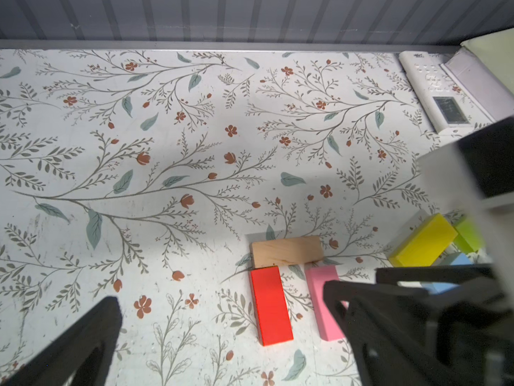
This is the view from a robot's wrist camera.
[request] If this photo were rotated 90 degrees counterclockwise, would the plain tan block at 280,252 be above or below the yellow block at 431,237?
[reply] below
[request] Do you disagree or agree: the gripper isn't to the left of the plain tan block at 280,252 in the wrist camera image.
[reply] disagree
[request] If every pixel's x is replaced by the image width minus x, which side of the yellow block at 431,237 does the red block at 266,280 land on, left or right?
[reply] right
